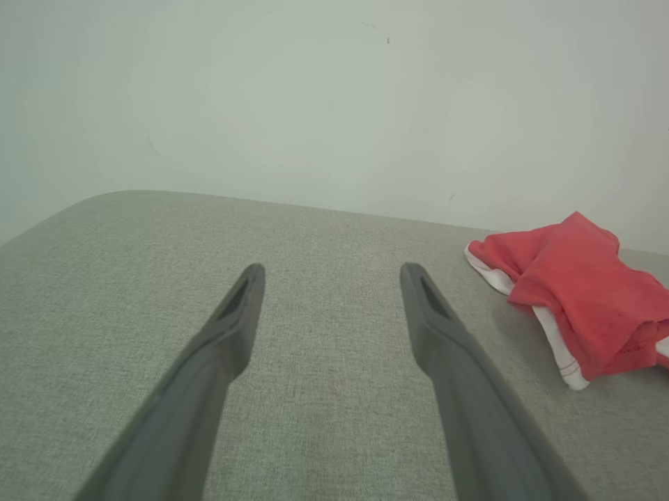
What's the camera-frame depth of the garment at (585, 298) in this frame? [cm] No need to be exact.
23 centimeters
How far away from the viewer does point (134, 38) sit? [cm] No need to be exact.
54 centimeters
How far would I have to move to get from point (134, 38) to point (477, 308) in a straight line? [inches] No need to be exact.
26 inches
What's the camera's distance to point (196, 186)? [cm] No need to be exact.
65 centimeters
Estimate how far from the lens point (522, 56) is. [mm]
562 millimeters
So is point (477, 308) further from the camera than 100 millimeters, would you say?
Yes
